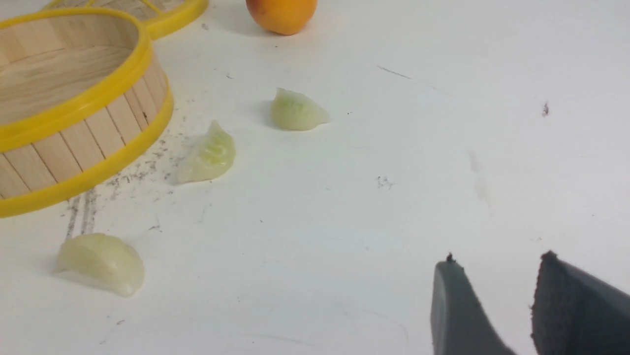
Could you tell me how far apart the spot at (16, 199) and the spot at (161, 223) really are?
Measured in 3D, the distance from the spot at (16, 199) to the spot at (161, 223) is 112 millimetres.
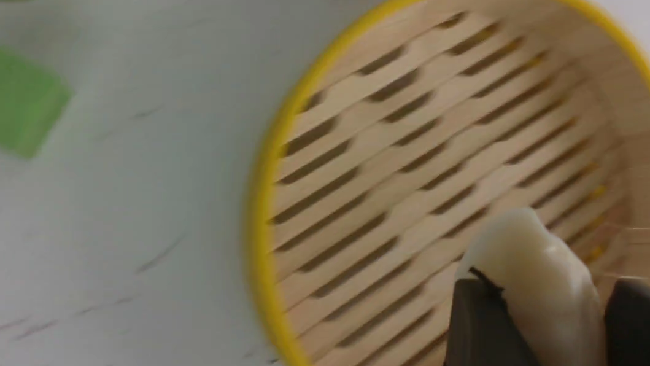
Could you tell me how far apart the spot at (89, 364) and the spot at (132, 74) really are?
Measured in 3D, the distance from the spot at (89, 364) to the spot at (132, 74) is 146 millimetres.
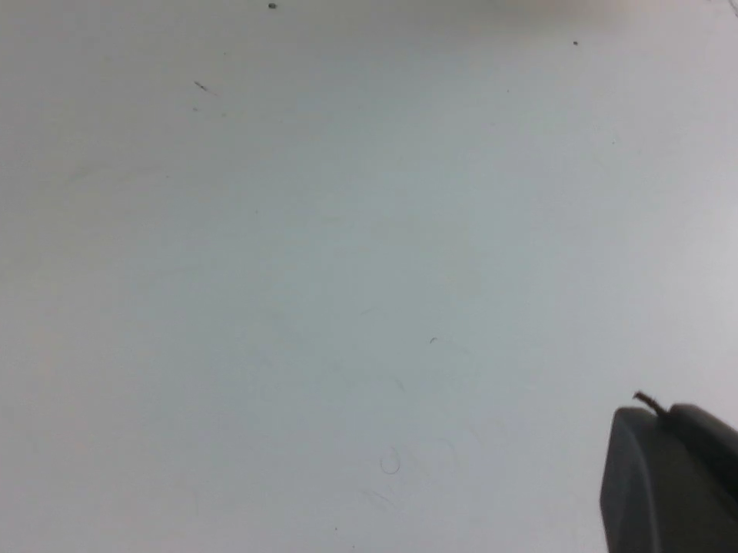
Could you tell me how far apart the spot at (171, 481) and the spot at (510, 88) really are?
Measured in 3D, the distance from the spot at (171, 481) to the spot at (510, 88) is 278 millimetres.
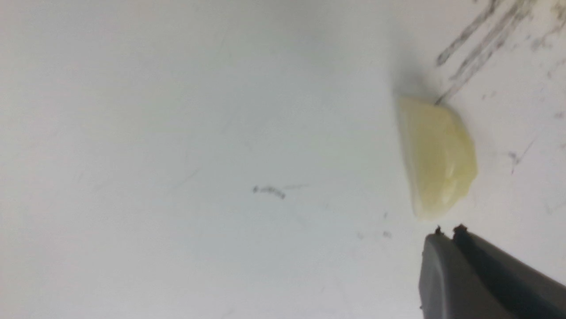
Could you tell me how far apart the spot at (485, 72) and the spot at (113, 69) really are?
Measured in 3D, the distance from the spot at (485, 72) to the spot at (113, 69) is 181 millimetres.
